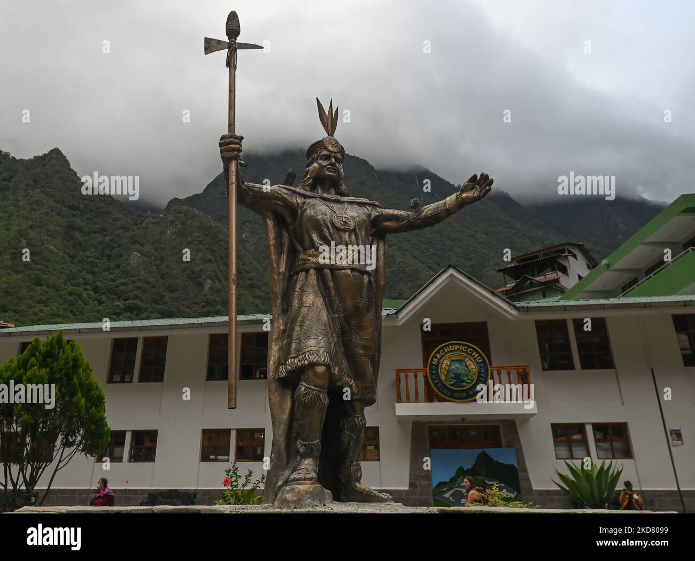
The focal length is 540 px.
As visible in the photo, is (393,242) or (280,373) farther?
(393,242)

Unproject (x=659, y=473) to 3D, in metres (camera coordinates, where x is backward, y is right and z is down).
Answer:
(-13.56, 7.84, 4.86)

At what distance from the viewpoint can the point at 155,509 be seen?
11.6 ft

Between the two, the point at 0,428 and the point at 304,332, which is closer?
the point at 304,332

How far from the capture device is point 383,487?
14.0m

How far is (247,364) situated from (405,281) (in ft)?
69.4

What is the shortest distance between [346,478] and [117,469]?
1283 cm

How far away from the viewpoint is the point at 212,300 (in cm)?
3400

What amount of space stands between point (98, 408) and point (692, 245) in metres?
19.2

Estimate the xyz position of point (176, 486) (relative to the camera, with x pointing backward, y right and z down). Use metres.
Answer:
(-14.70, -4.66, 5.62)

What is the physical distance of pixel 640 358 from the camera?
48.1ft

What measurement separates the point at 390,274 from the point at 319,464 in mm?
31790

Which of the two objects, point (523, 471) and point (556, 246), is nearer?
point (523, 471)

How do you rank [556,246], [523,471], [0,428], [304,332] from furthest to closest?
[556,246] → [523,471] → [0,428] → [304,332]

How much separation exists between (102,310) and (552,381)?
78.8 feet

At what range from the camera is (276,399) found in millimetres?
4594

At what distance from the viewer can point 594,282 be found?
2378 centimetres

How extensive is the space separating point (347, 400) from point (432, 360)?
31.4 feet

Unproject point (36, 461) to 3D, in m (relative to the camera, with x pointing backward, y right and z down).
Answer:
(-10.34, -5.96, 3.48)

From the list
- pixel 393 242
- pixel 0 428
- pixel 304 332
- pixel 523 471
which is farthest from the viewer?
pixel 393 242

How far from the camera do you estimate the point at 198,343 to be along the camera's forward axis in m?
16.2

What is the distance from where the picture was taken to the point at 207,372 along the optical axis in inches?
624

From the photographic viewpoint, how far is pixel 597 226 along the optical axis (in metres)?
70.5
